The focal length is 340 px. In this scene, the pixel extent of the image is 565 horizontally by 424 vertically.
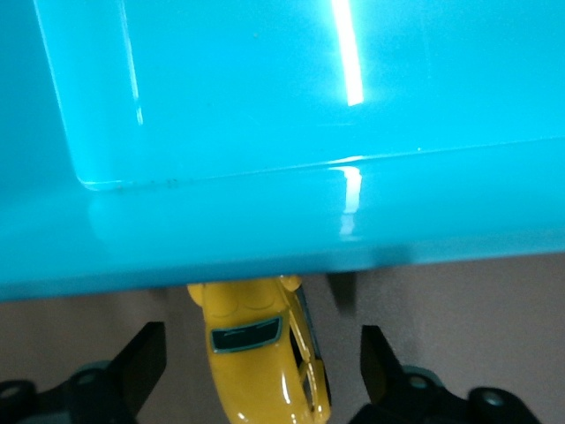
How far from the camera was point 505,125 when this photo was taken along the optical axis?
0.470ft

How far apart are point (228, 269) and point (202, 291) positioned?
72mm

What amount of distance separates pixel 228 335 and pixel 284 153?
0.264 ft

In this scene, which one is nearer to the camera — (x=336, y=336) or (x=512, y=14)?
(x=512, y=14)

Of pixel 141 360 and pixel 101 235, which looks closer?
pixel 101 235

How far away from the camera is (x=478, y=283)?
0.16 metres

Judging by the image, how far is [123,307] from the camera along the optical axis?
17.4cm

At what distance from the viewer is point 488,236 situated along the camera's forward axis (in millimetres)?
77

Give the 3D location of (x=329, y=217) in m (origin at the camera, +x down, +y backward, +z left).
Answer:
(0.001, -0.097, -0.013)

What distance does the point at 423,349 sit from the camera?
168 mm

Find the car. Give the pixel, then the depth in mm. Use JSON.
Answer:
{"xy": [265, 353], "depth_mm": 135}

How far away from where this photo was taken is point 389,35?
13.9 centimetres

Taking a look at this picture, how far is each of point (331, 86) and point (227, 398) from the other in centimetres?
13.6

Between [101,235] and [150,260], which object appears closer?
[150,260]

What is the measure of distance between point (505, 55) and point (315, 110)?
0.08 metres

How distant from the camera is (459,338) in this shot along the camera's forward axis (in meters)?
0.17

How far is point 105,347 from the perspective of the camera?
0.589ft

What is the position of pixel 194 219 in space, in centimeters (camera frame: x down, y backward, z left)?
(0.1, -11.0, 2.9)
